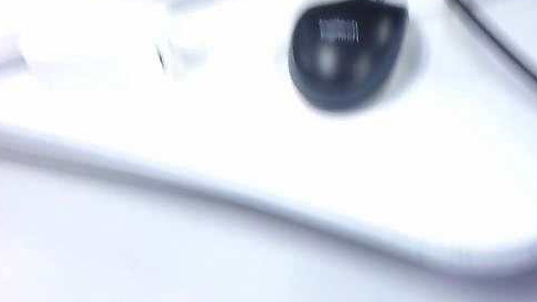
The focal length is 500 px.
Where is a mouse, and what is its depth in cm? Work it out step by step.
Location: (345, 42)
Opposite edges: (293, 36), (393, 67)
Size in the image = √((393 − 293)² + (67 − 36)²) = 105 px
True size ≈ 5.4 cm
Distance from the camera = focal length × true size / size in the image = 500 × 5.4 / 105 = 25.7 cm
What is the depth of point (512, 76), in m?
0.268
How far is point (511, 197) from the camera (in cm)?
20.5
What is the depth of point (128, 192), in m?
0.285
